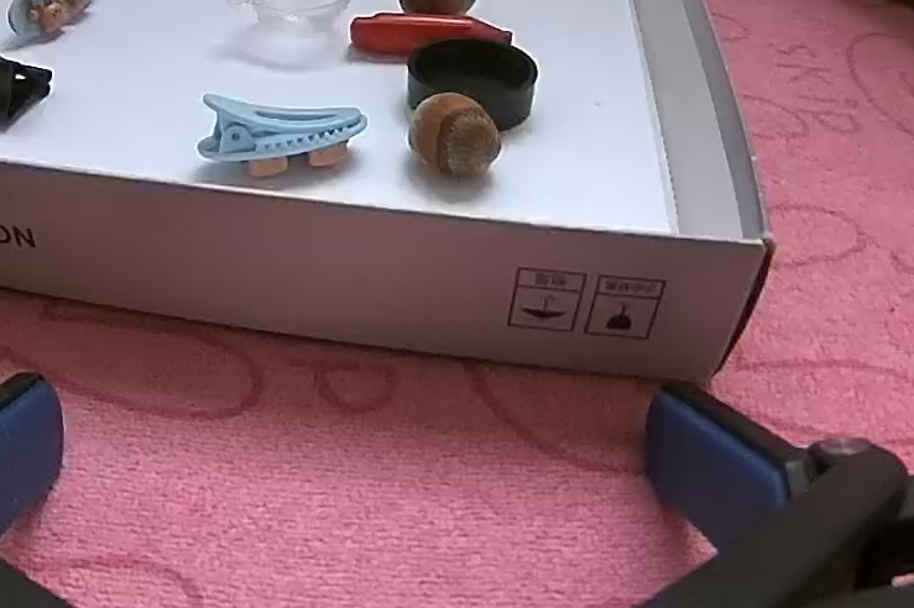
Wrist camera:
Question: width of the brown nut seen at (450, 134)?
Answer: 0.9 inches

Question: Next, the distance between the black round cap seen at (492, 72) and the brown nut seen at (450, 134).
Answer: 1.4 inches

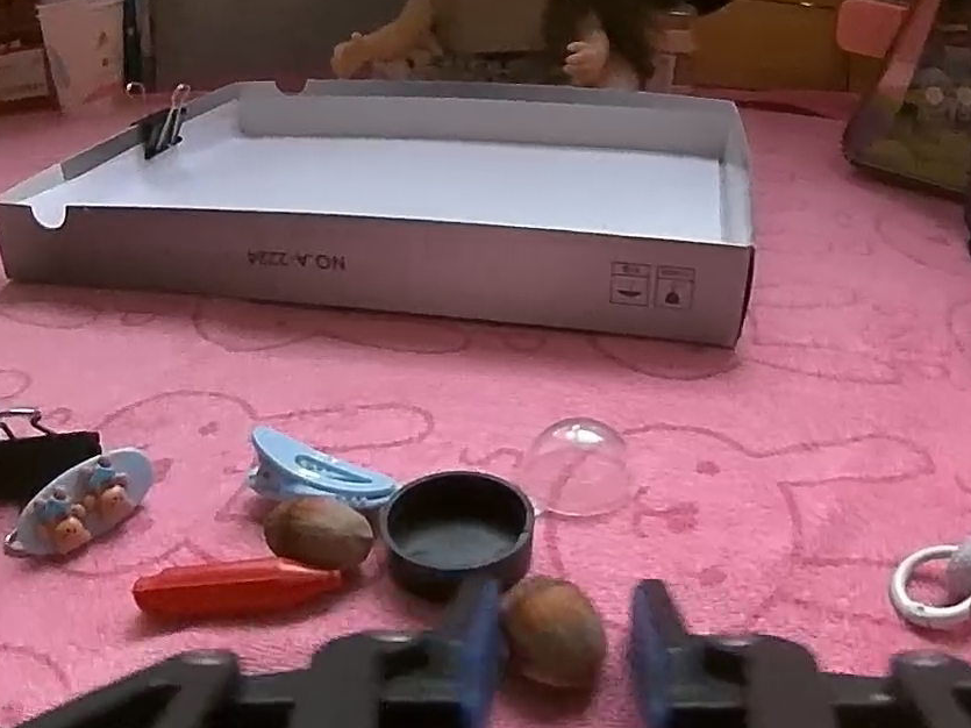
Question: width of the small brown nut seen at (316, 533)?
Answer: 0.6 inches

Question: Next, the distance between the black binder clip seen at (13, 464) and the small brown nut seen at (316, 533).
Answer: 3.7 inches

